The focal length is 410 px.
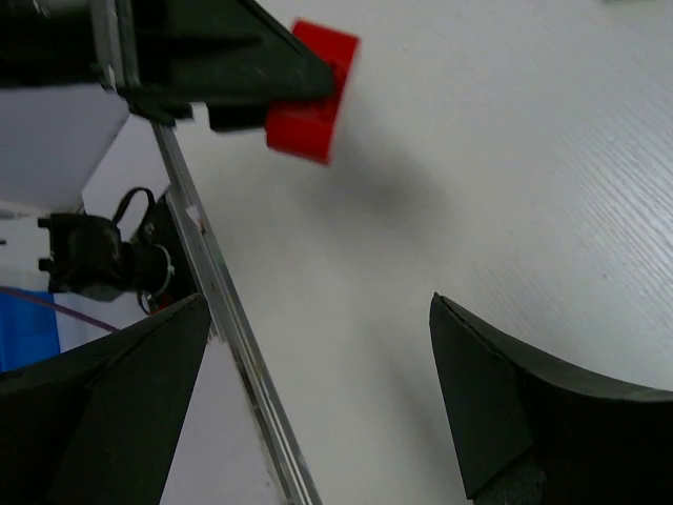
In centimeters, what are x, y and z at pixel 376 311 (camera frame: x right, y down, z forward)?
(3.4, 4.6, 35.5)

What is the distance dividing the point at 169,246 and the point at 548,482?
53.7cm

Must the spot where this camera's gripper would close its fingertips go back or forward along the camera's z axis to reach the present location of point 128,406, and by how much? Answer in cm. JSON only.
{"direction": "back", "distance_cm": 5.6}

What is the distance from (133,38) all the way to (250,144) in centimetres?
33.4

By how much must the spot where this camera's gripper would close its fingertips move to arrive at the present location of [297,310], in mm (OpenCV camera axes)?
(-33, 35, 260)

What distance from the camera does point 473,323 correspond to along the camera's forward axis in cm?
11.5

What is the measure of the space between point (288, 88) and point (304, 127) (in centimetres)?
1.8

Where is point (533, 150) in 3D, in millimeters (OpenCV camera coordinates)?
(142, -77, 294)

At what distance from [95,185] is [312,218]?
0.52 metres

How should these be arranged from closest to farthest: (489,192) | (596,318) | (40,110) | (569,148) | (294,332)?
(596,318)
(569,148)
(489,192)
(294,332)
(40,110)

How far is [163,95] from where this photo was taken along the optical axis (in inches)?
6.44

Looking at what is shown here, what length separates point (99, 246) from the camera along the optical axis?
433mm

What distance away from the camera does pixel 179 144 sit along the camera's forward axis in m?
0.58

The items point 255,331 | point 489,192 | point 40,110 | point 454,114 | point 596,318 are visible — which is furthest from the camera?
point 40,110

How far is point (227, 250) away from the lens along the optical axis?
48.6 cm

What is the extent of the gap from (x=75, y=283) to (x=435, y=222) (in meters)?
0.36

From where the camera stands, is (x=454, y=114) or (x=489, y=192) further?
(x=454, y=114)

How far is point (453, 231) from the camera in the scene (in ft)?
1.06

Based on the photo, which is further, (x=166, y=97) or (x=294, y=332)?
(x=294, y=332)

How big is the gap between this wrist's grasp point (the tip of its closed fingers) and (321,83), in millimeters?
93

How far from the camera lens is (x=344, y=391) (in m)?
0.36

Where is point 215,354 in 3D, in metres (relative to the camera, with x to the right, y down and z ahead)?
(-0.140, 0.110, 0.473)

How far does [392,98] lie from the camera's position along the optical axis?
1.220ft

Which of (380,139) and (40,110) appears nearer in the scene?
(380,139)

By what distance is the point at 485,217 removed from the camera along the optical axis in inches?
12.16

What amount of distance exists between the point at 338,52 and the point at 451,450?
275 mm

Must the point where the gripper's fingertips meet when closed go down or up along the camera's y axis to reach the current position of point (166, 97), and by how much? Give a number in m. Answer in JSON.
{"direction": "up", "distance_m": 0.081}
